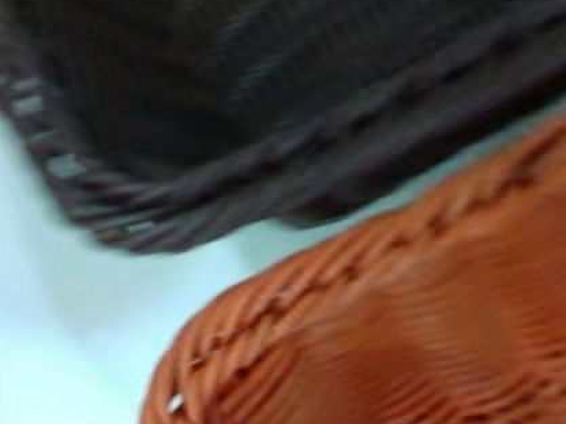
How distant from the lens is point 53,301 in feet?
1.09

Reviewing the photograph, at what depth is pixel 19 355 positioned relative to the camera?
331mm

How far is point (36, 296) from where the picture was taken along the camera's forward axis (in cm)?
33.5

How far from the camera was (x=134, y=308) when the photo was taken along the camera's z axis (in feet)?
1.06

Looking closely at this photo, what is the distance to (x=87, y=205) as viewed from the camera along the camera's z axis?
22.4cm

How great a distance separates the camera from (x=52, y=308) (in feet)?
1.09
